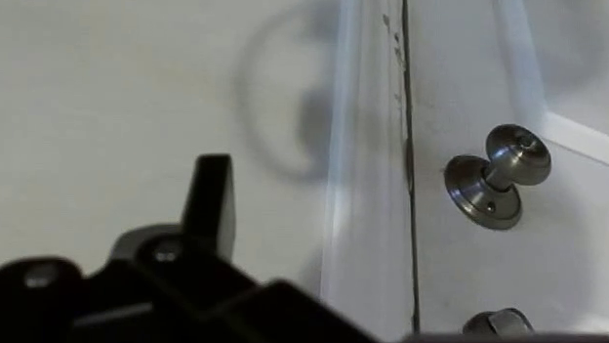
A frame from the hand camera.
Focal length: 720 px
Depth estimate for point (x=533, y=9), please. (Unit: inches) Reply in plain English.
Around 31.9 in.
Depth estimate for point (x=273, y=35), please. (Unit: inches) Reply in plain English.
Around 22.1 in.
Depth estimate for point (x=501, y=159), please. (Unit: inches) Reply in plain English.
Around 20.8 in.
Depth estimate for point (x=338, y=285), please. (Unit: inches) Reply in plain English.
Around 17.1 in.
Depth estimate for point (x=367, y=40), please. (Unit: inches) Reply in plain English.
Around 23.7 in.
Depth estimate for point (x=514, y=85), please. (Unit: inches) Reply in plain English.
Around 27.2 in.
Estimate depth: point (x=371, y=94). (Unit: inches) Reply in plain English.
22.2 in or so.
